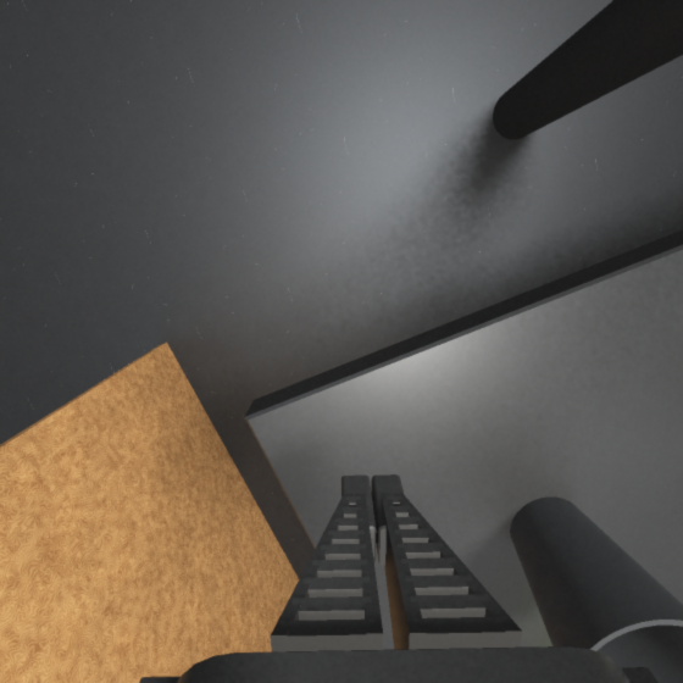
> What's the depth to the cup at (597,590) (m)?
0.189 m.
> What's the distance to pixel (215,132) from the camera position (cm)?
78.1 cm.
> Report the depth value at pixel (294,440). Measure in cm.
25.1 cm.
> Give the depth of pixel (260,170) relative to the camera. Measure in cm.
79.9 cm.
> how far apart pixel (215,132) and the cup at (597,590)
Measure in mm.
875 mm.
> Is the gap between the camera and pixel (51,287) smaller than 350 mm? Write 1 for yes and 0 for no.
0
